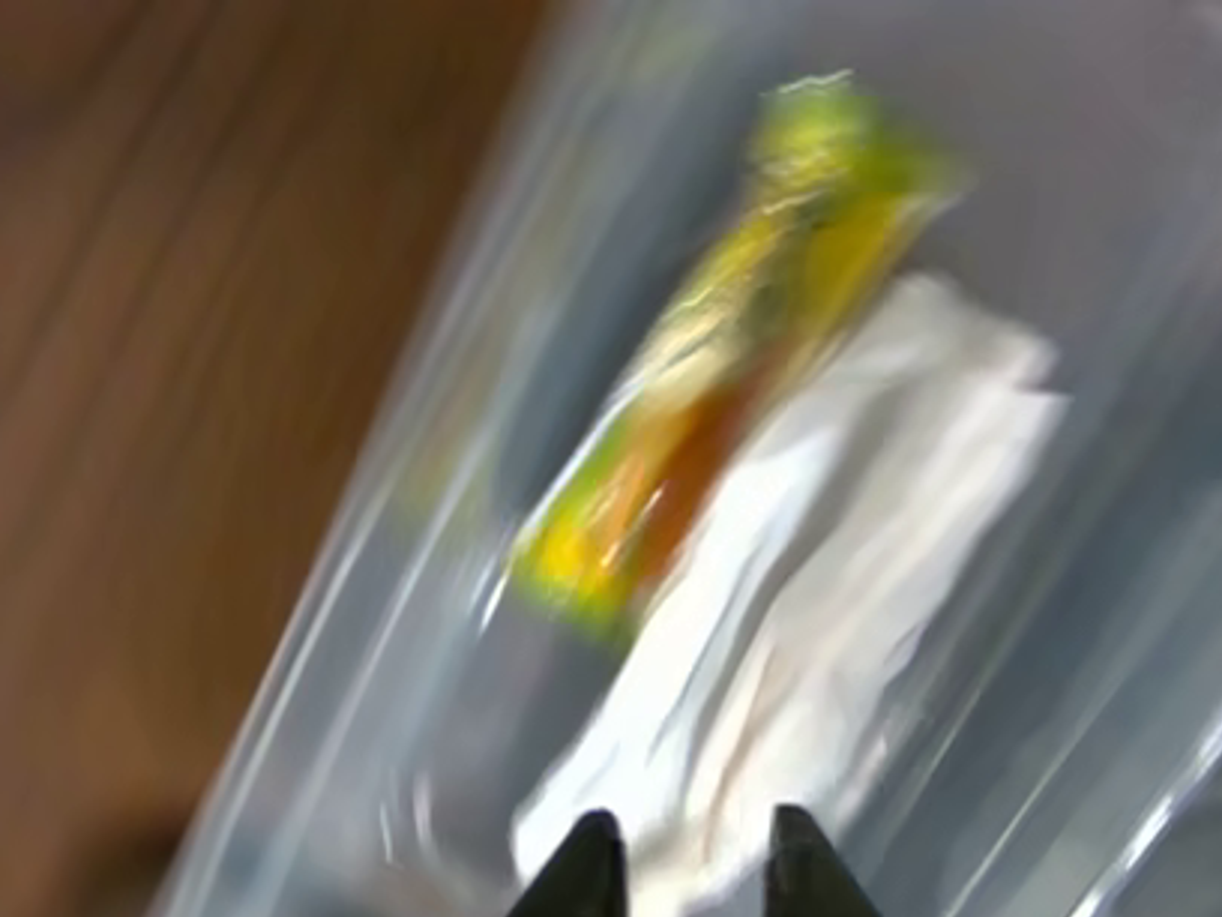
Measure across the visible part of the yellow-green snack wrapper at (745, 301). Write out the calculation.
Physical size ≈ 13.5 cm
Opposite edges: (532, 588), (881, 119)
Size in pixels = sqrt((881 - 532)^2 + (588 - 119)^2) = 585 px
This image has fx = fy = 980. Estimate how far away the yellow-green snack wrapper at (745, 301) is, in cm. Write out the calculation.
Depth = focal length * physical size / size in pixels = 980 * 13.5 / 585 = 22.6 cm
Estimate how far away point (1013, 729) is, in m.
0.248
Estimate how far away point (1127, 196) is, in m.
0.221
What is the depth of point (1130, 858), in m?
0.252
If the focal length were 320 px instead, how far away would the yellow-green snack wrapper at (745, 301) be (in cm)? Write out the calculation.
Depth = focal length * physical size / size in pixels = 320 * 13.5 / 585 = 7.4 cm
